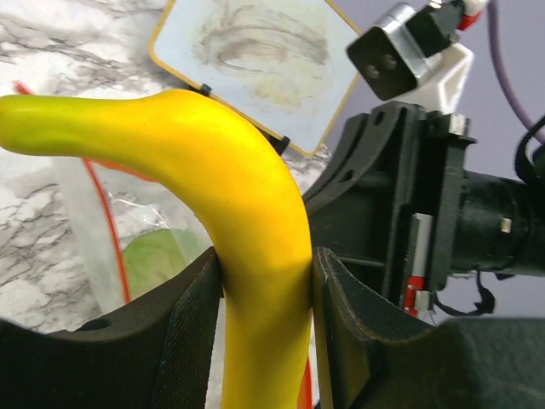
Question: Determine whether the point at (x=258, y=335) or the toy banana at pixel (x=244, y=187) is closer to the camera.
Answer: The toy banana at pixel (x=244, y=187).

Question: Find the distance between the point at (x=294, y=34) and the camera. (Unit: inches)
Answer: 20.9 inches.

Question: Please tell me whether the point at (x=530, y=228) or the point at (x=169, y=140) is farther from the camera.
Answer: The point at (x=530, y=228).

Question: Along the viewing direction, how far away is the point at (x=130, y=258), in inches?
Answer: 14.1 inches.

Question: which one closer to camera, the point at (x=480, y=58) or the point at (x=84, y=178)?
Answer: The point at (x=84, y=178).

